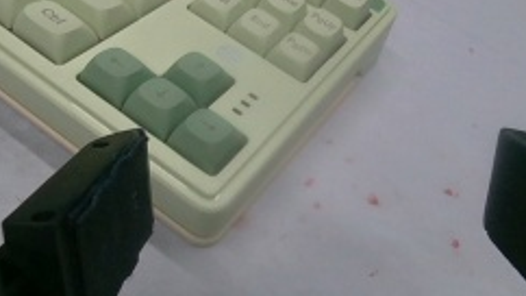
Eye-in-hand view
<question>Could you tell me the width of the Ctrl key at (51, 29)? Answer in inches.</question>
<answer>The real-world width of the Ctrl key at (51, 29) is close to 0.9 in.</answer>
